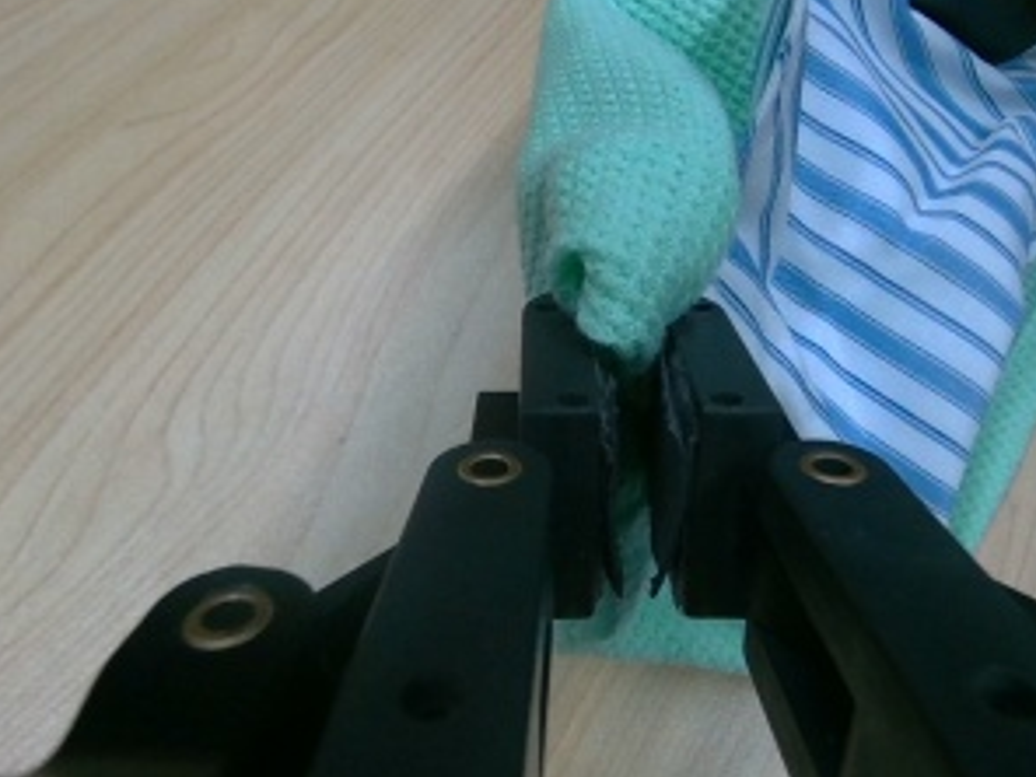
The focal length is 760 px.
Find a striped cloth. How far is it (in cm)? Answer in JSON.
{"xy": [925, 155], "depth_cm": 12.7}
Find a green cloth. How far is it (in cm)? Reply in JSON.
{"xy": [652, 26], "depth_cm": 12.3}
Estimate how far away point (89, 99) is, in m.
0.205
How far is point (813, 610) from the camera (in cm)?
6.3
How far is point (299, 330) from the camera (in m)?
0.178
